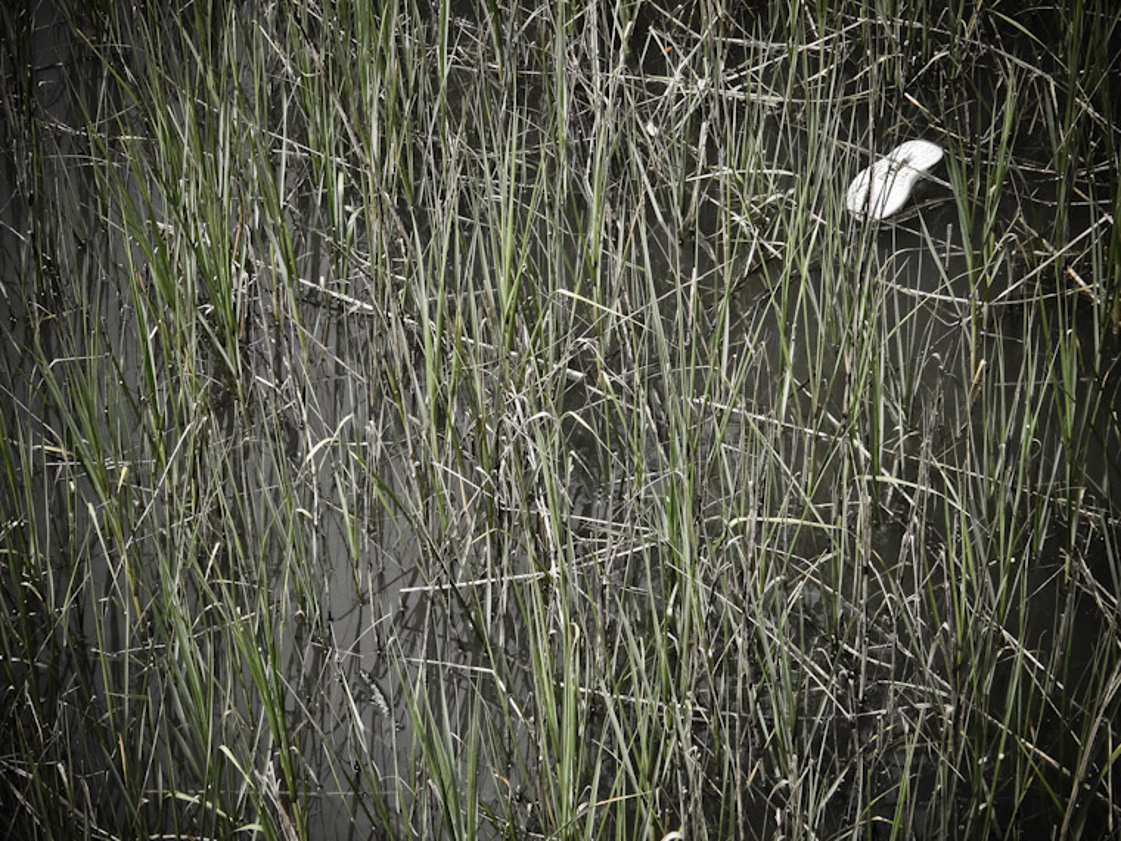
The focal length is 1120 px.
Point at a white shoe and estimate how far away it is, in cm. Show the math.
Location: (891, 179)
Edges: (851, 211), (934, 145)
Size in the image = sqrt((934 - 851)^2 + (211 - 145)^2) = 106 px
Physical size ≈ 24.0 cm
Depth = focal length * physical size / size in the image = 1120 * 24.0 / 106 = 253.6 cm
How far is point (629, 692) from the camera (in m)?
2.49
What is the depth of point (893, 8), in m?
2.50
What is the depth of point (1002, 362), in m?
2.48
